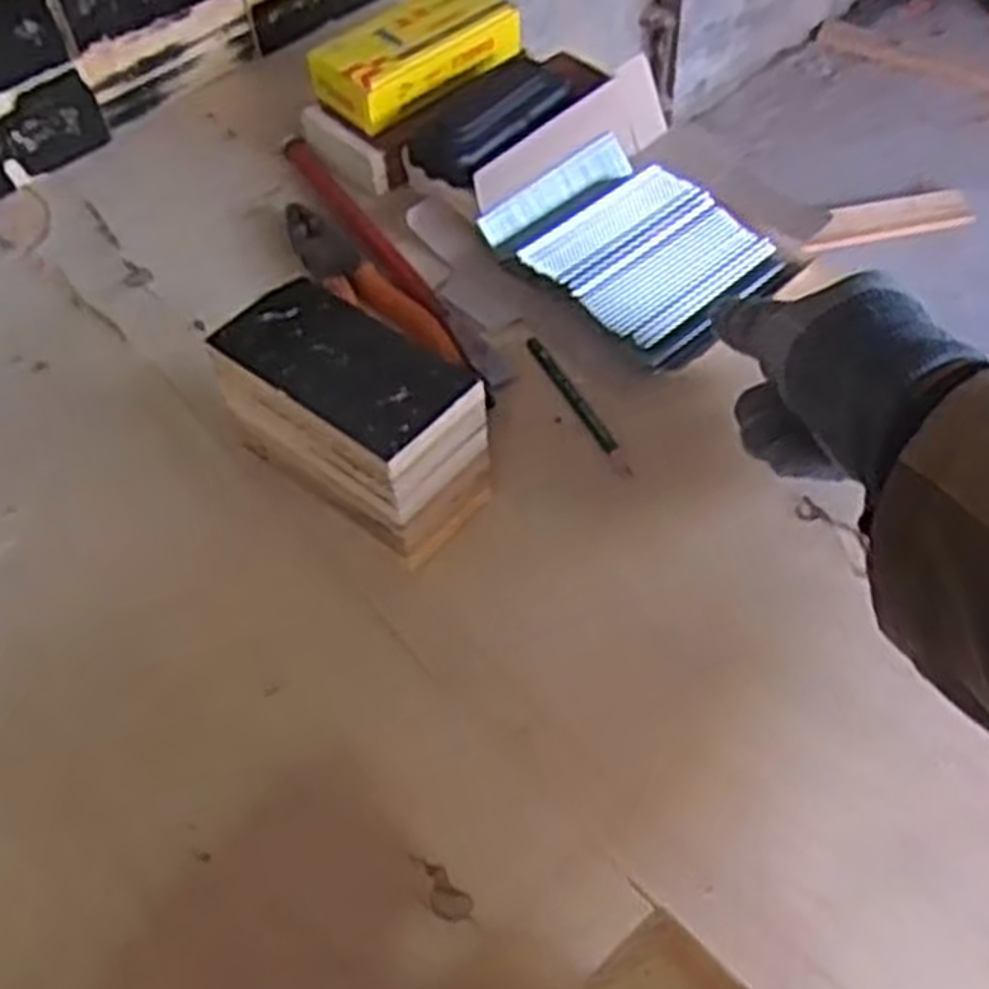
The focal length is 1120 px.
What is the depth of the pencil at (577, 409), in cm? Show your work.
Edges: (529, 337), (630, 474)
Physical span across the line of sight ≈ 9.1 cm
Apparent span = √((630 − 529)² + (474 − 337)²) = 170 px
Depth = focal length × physical span ÷ apparent span = 1120 × 9.1 ÷ 170 = 60.0 cm
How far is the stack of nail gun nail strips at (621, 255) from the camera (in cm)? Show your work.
Edges: (502, 204), (710, 347)
Physical span across the line of sight ≈ 14.6 cm
Apparent span = √((710 − 502)² + (347 − 204)²) = 252 px
Depth = focal length × physical span ÷ apparent span = 1120 × 14.6 ÷ 252 = 64.9 cm
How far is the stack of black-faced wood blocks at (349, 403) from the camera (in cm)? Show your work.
Edges: (232, 316), (483, 503)
Physical span across the line of sight ≈ 15.0 cm
Apparent span = √((483 − 232)² + (503 − 316)²) = 313 px
Depth = focal length × physical span ÷ apparent span = 1120 × 15.0 ÷ 313 = 53.7 cm
